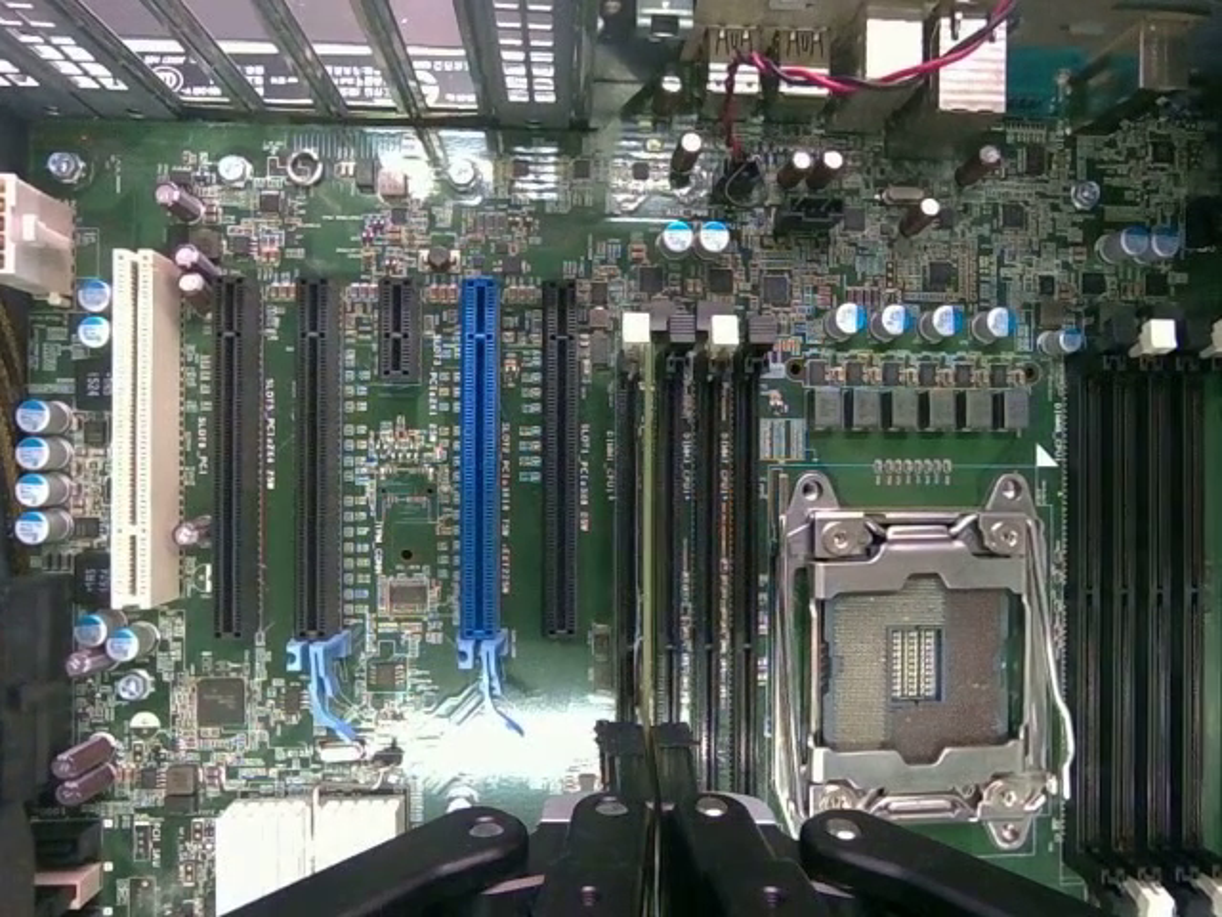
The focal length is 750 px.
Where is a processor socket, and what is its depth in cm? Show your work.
Position in the image: (917, 660)
Edge pixels: (921, 819), (925, 510)
Size in the image = √((925 - 921)² + (819 - 510)²) = 309 px
Actual size ≈ 8.3 cm
Depth = focal length · actual size / size in the image = 750 · 8.3 / 309 = 20.1 cm
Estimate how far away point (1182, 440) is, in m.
0.208
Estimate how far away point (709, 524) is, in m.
0.200
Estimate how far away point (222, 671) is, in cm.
19.3
